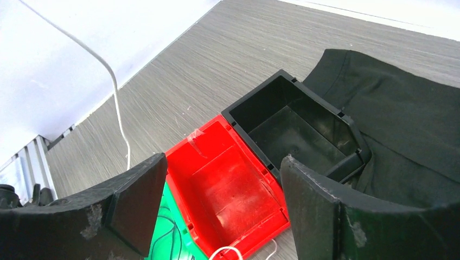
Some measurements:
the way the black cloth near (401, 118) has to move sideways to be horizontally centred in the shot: left.
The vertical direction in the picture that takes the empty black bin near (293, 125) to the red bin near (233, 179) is down.
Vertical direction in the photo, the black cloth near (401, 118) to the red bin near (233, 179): down.
